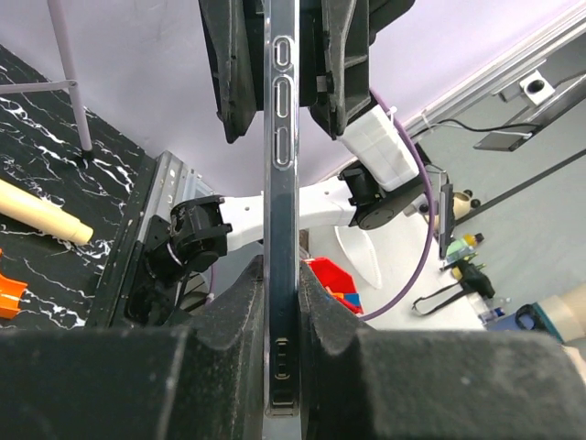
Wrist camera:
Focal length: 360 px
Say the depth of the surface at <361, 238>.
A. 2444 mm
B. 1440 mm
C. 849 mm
B
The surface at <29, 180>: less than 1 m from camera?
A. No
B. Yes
B
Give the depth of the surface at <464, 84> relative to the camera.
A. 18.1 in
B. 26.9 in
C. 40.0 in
B
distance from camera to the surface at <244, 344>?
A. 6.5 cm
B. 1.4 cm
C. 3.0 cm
A
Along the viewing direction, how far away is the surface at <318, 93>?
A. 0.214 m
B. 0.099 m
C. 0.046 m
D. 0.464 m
A
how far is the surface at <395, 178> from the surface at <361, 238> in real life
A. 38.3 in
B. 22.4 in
A
